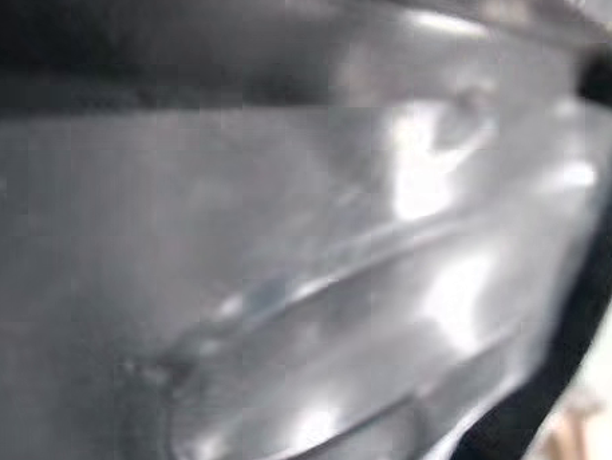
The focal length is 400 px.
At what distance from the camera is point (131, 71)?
0.136 feet

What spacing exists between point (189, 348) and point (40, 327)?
0.100ft

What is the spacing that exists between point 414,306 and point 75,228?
0.193ft

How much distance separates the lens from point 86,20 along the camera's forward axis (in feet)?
0.221

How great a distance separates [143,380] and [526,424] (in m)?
0.131

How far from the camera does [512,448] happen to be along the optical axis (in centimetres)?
13.5

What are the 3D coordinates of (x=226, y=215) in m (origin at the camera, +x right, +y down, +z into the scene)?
(-0.015, -0.003, 0.079)

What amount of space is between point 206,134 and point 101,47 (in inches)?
1.49

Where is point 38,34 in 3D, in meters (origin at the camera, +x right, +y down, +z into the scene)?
(-0.040, -0.030, 0.065)

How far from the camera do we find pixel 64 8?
65mm

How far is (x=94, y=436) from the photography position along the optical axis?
0.224ft

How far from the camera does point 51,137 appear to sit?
4.4 cm

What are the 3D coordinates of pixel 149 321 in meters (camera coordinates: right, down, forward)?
(-0.028, 0.017, 0.077)

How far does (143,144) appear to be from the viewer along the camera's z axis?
1.79 inches

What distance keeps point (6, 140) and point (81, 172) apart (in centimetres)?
3.0

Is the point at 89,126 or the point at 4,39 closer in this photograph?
the point at 89,126

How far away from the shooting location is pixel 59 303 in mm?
55

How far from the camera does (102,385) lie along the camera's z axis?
0.213ft

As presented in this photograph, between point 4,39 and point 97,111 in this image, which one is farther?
point 4,39
